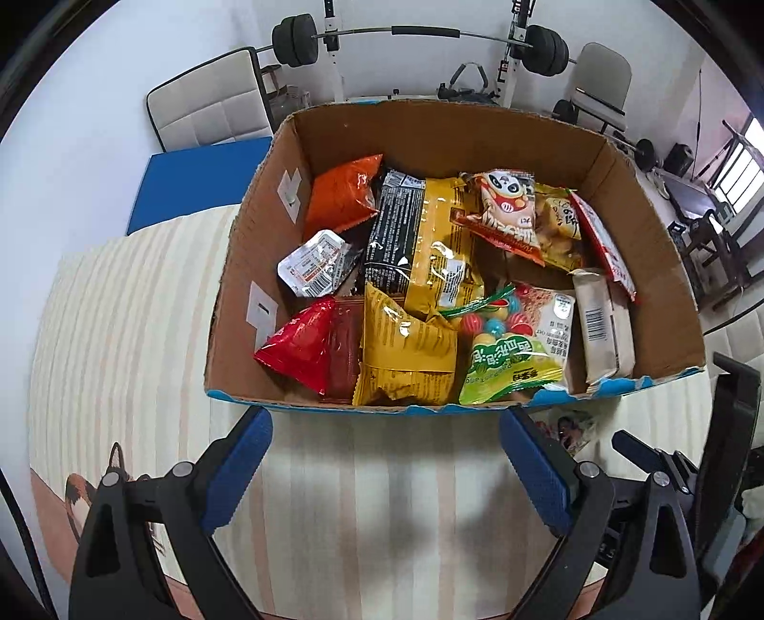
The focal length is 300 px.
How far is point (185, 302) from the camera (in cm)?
26.6
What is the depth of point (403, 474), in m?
0.199
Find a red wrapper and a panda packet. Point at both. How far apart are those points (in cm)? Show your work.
Red wrapper: at (295, 352), depth: about 18.9 cm
Panda packet: at (505, 220), depth: about 20.2 cm
Difference across the image: about 17.9 cm
Depth difference = 20.2 - 18.9 = 1.3 cm
Total distance = sqrt(difference across the image^2 + depth difference^2) = sqrt(17.9^2 + 1.3^2) = 17.9 cm
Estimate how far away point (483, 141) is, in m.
0.225
